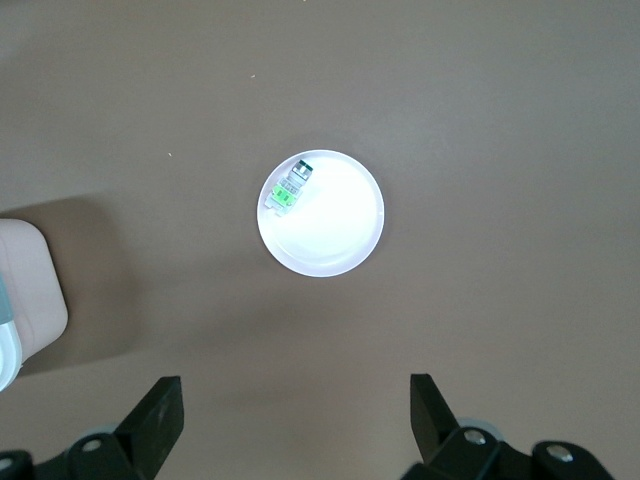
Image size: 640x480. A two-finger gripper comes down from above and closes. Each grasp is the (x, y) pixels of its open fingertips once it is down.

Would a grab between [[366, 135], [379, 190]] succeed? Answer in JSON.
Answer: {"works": false, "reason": "finger_hits_object"}

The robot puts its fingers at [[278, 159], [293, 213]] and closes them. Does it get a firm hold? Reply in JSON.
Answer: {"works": true}

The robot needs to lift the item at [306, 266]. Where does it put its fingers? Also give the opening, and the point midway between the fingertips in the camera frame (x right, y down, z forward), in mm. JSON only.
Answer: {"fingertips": [[257, 186], [302, 205]], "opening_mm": 71, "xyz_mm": [-62, -66, 567]}

